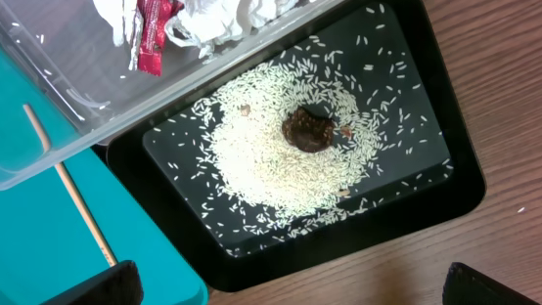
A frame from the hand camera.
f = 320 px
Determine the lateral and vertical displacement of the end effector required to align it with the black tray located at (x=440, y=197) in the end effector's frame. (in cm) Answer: 13.3 cm right; 7.5 cm down
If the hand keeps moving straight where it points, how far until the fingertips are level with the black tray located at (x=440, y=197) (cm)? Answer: around 17.3 cm
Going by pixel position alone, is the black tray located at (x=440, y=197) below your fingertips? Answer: no
